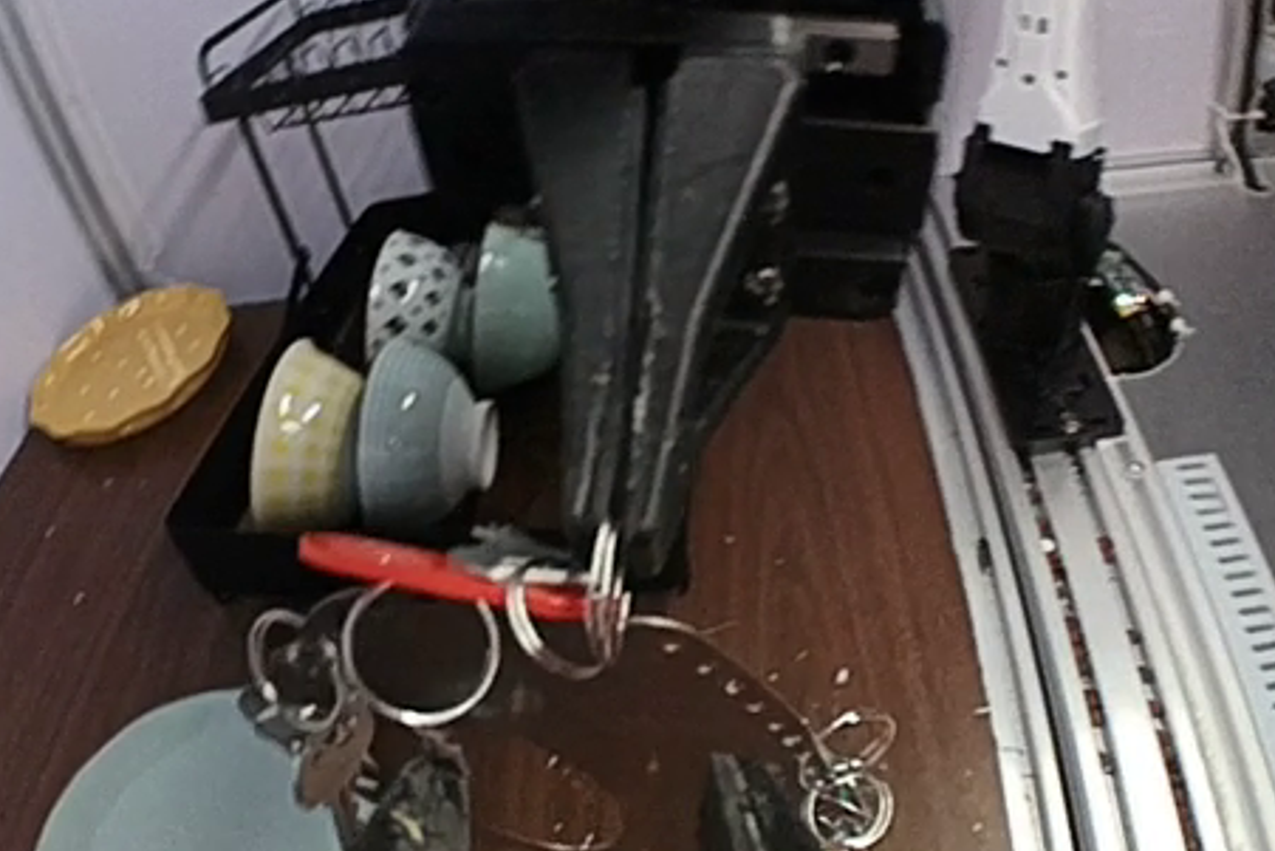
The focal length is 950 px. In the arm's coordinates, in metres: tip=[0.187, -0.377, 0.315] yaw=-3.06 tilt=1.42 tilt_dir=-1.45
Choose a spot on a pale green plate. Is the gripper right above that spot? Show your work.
Pale green plate: at (139, 835)
Where the gripper would land: below the image
Offset right in the image ≈ -0.293 m
Offset up in the image ≈ 0.128 m
Image right, in the arm's axes = (cos(yaw), sin(yaw)) = (cos(-3.06), sin(-3.06)) = (-0.997, -0.082)
Image up, in the arm's axes = (-sin(yaw), cos(yaw)) = (0.082, -0.997)
Move = offset right × image right + offset up × image up = -0.293 × (-0.997, -0.082) + 0.128 × (0.082, -0.997) = (0.303, -0.104) m
New position = tip + move = (0.187, -0.377) + (0.303, -0.104) = (0.490, -0.481) m
Length of the move = √(0.303² + (-0.104)²) = 0.320 m
Lined up (within 0.02 m)? 0.320 ≥ 0.02, so no
